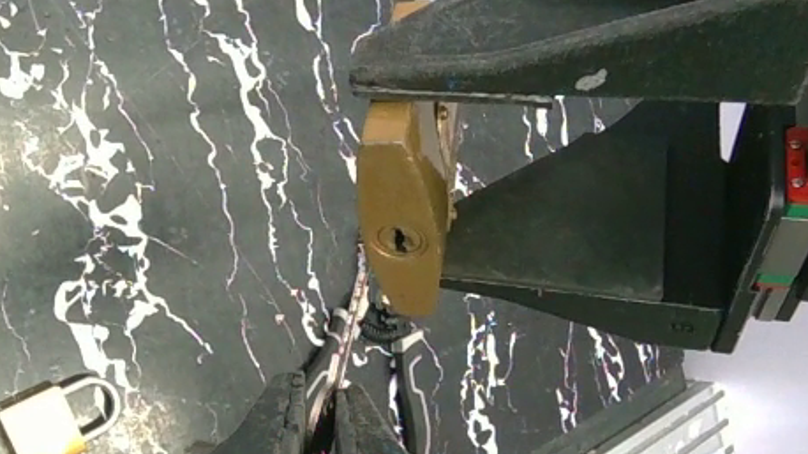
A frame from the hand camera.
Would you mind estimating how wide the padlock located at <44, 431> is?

Approx. 3.8 cm.

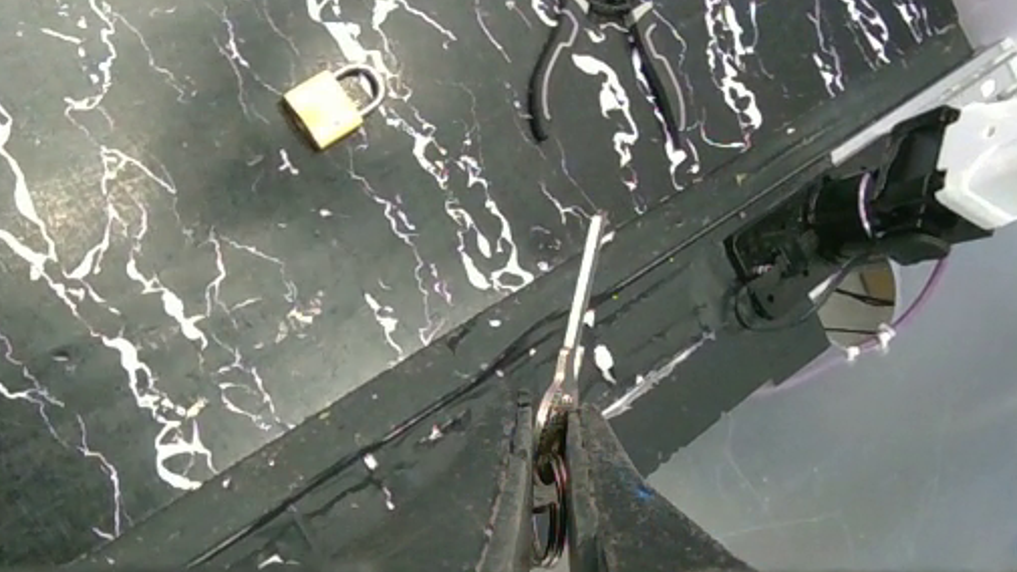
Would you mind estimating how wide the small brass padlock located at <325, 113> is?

Approx. 3.7 cm.

